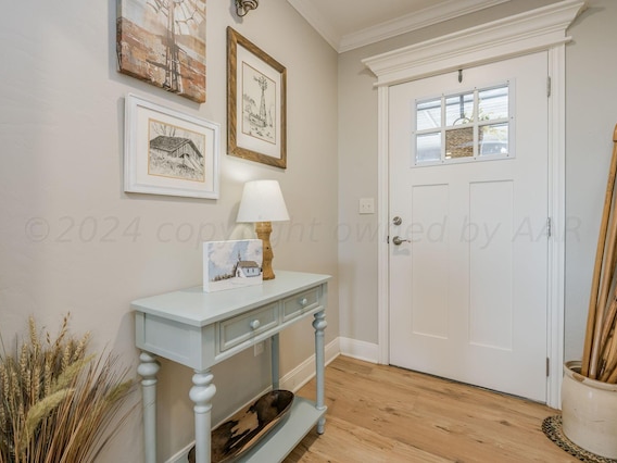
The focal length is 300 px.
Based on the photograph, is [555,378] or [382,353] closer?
[555,378]

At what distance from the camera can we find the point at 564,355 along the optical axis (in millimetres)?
1732

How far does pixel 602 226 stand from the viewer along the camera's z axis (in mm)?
1535

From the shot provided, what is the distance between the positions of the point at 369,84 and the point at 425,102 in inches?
17.3

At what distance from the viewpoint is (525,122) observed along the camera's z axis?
1801 millimetres

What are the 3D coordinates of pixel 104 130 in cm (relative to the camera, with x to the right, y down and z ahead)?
(-67, -33, 99)

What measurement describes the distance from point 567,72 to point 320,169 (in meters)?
1.48

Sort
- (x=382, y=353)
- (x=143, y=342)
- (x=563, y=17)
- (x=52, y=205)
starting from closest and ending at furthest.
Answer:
(x=52, y=205)
(x=143, y=342)
(x=563, y=17)
(x=382, y=353)

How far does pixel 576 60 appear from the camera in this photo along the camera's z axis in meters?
1.69

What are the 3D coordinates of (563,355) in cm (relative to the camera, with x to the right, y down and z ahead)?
(142, 69, 173)

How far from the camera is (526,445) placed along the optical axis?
146 centimetres

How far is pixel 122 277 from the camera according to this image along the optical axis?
41.2 inches

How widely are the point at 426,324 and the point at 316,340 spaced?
0.97 meters

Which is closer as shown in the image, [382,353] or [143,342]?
[143,342]

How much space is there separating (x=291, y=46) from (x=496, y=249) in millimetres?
1781

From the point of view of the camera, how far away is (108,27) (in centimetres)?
99

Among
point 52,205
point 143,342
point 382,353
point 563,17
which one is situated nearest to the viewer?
point 52,205

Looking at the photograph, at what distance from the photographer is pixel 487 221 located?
6.29 feet

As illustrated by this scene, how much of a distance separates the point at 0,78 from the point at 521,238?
2.36 meters

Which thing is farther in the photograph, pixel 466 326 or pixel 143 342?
pixel 466 326

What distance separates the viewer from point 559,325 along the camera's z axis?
1.74 meters

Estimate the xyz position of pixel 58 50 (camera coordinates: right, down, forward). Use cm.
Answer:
(-74, -53, 88)

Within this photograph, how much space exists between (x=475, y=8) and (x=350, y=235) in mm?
1657
